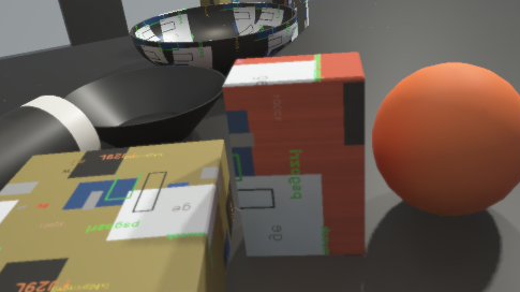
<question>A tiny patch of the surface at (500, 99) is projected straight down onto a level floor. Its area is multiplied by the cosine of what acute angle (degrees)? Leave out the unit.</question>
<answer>39</answer>
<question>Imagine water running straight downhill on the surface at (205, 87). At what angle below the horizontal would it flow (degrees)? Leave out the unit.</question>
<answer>48</answer>
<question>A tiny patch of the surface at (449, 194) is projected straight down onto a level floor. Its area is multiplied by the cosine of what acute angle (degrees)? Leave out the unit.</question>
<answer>76</answer>
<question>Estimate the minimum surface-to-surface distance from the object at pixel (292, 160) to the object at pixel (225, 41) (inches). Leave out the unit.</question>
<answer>7.0</answer>
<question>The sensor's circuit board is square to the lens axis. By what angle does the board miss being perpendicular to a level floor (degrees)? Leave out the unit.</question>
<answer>27</answer>
